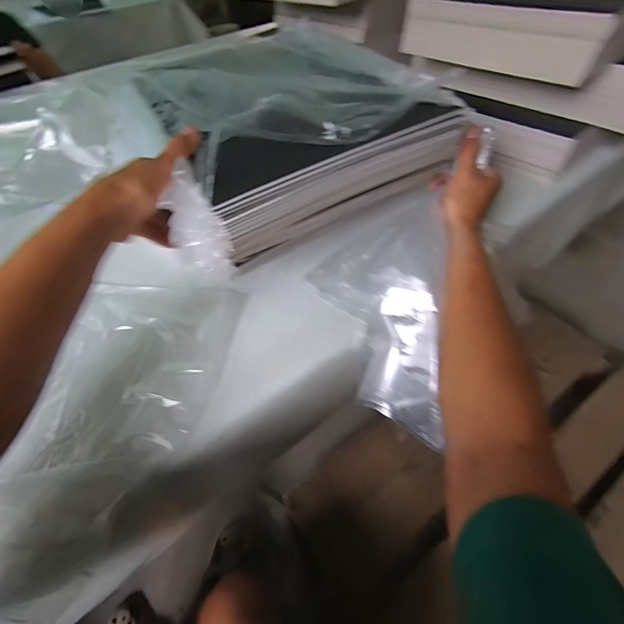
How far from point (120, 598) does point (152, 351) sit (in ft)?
2.988

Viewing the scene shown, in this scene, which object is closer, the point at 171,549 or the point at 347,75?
the point at 347,75

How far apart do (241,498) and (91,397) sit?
2.514 ft

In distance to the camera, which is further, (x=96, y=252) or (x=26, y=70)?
(x=26, y=70)

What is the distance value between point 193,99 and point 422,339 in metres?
0.347

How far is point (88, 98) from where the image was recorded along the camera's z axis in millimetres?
540

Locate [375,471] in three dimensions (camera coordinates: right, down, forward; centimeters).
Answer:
(17.7, 44.8, 90.9)

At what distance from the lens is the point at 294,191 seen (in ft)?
0.888

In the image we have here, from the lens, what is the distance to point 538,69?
0.386m

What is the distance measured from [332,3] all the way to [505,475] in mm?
598

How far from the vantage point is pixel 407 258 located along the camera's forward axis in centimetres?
32.9

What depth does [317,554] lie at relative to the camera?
2.503 feet

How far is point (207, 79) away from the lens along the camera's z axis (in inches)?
13.52

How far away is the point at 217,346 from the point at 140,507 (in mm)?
144

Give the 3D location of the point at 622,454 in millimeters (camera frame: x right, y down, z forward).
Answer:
(739, 338, 771)

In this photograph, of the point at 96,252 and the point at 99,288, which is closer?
the point at 96,252

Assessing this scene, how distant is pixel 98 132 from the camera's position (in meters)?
0.564

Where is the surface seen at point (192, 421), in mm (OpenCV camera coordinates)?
(-101, 93, 275)

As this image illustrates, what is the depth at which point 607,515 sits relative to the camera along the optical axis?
720mm

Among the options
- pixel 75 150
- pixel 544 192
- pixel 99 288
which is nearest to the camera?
pixel 99 288

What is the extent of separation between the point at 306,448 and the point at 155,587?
1.709ft

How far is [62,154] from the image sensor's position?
57.3cm

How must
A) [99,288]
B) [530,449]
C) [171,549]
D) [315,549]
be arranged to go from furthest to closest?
[171,549], [315,549], [99,288], [530,449]
